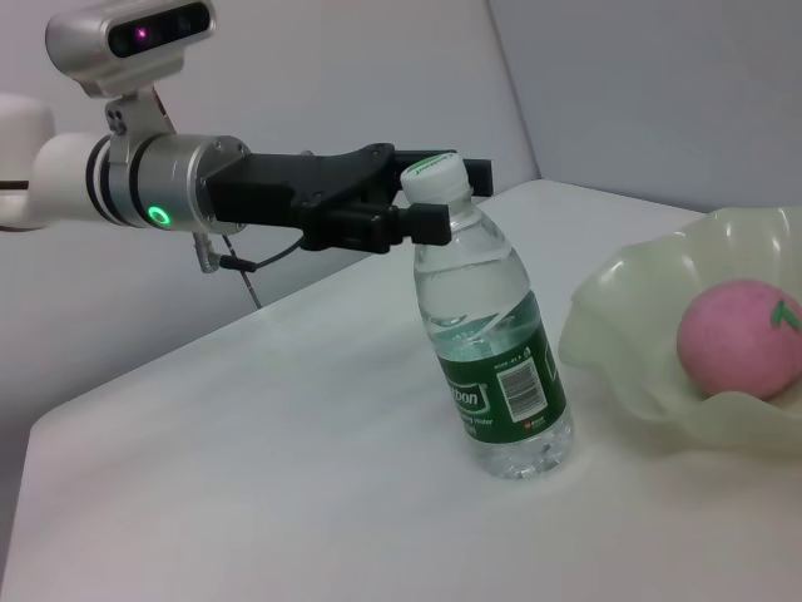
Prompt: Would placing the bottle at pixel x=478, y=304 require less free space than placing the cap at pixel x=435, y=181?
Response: No

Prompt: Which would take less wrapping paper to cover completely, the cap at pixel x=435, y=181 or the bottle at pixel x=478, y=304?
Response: The cap

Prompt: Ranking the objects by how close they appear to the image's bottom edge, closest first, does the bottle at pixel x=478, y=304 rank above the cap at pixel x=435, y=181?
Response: Yes

